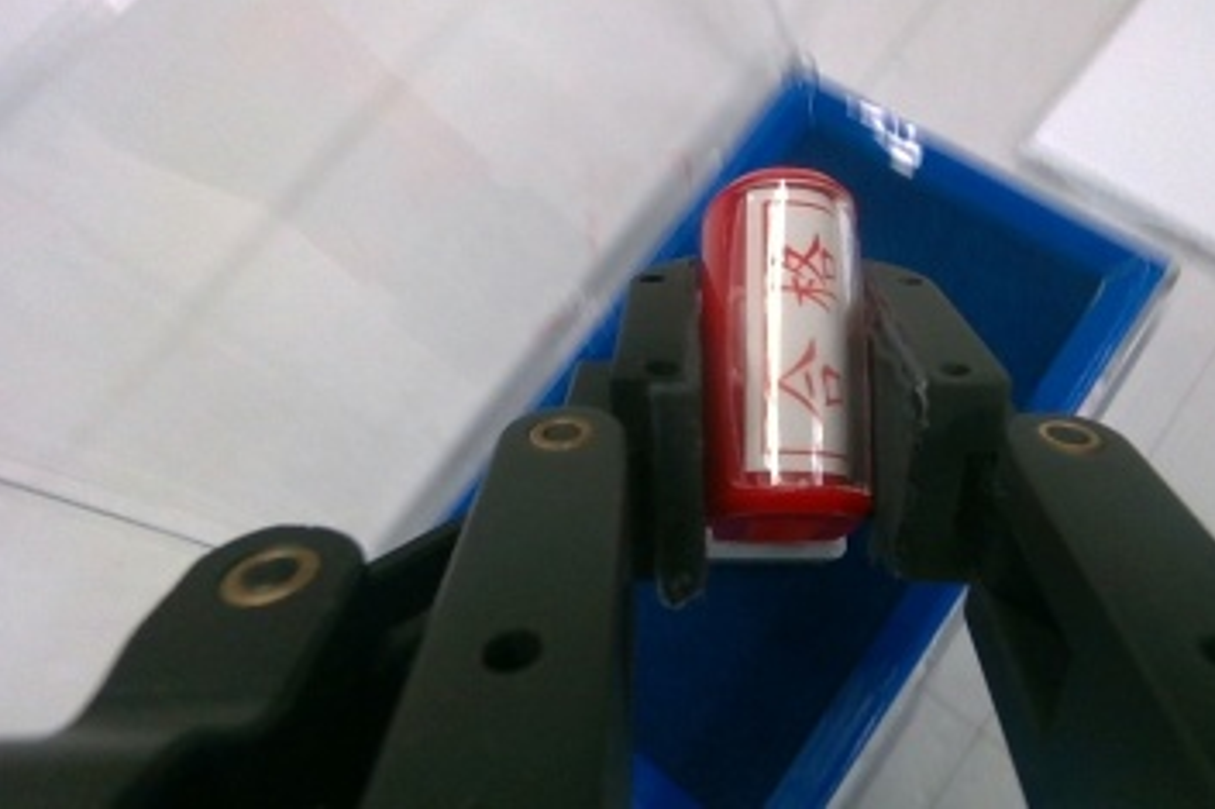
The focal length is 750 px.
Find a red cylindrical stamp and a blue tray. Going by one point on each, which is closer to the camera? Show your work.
Red cylindrical stamp: pixel (786, 383), depth ≈ 9.6 cm
Blue tray: pixel (776, 666), depth ≈ 12.5 cm
Comparison: 9.6 < 12.5
Closer: red cylindrical stamp
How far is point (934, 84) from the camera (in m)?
0.17
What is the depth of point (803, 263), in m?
0.10
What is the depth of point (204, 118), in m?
0.19
